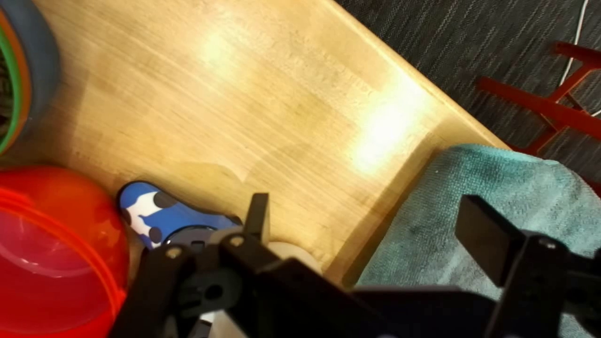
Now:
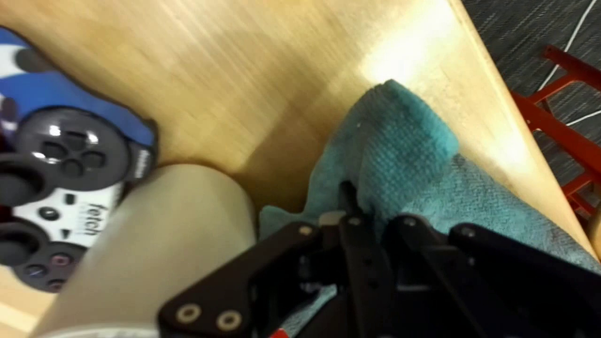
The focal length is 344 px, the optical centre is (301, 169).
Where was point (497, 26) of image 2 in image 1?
[500, 37]
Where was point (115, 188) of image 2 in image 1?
hidden
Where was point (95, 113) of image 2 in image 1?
[204, 225]
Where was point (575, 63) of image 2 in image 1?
[589, 53]
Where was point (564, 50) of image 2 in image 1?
[574, 43]
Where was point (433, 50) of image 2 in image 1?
[428, 125]
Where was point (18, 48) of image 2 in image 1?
[153, 193]
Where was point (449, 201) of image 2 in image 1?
hidden
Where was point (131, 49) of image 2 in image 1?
[217, 173]
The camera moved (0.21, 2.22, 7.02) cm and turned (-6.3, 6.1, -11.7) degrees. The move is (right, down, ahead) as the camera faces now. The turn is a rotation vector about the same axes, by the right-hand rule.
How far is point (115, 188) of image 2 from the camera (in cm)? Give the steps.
Match in image 1: hidden, so can't triangulate
Depth by eye: about 17.9 cm
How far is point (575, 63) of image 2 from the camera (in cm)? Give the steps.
Match in image 1: (589, 53)
Lens distortion: small
With the camera's turn undone = (589, 53) rotated by (6.3, -6.1, 11.7) degrees = (559, 76)
Shift in x = 559 - 575 = -16 px
Pixels from centre = 559 - 301 = 258 px
Depth = (focal length * move right - pixels from centre * move ahead) / shift = (344 * 0.21 - 258 * 7.02) / (-16) = (72.24 - 1811.16) / (-16) = -1738.92 / (-16) = 108.7 cm
